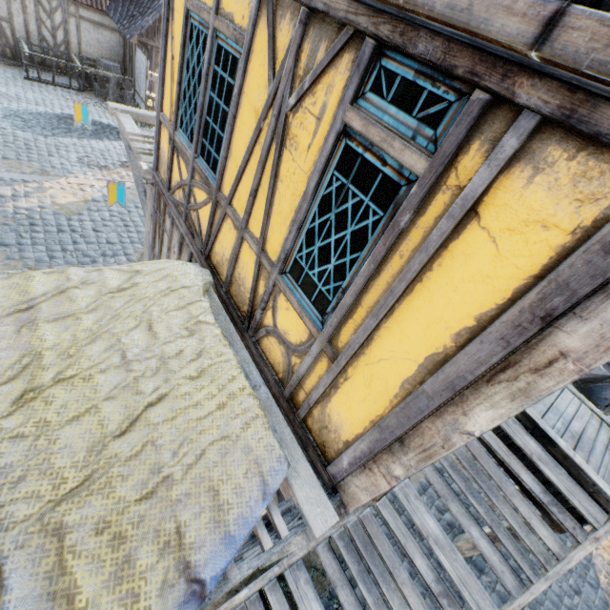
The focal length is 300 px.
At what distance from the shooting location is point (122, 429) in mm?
2275

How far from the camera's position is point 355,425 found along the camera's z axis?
2352 mm

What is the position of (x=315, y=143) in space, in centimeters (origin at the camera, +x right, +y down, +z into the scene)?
(8, -119, 224)

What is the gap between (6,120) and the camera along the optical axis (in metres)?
10.0

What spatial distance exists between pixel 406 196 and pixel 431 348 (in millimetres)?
887

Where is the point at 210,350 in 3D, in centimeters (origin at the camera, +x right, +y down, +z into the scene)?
(-95, 45, 304)

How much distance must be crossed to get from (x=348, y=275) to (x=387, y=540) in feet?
12.7

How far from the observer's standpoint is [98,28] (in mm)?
13836

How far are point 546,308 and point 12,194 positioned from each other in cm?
1108

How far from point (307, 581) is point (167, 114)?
6.70m

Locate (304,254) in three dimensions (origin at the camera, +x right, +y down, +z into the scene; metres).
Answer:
(0.00, -0.41, 2.53)

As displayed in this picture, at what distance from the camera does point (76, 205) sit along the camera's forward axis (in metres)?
8.43

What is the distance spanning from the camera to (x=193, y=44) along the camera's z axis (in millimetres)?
3488

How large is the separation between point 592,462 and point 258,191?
563 centimetres

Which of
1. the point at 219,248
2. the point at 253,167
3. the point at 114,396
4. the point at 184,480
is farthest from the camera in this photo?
the point at 219,248

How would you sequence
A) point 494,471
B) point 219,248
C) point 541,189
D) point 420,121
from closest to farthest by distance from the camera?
point 541,189, point 420,121, point 219,248, point 494,471

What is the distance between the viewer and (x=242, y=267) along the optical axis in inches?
133

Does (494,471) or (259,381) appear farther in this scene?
(494,471)

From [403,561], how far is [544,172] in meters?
6.40

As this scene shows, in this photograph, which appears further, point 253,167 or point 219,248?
point 219,248

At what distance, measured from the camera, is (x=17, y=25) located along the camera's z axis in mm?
12594

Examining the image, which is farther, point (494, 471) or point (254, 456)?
point (494, 471)

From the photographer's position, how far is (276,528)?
229 centimetres
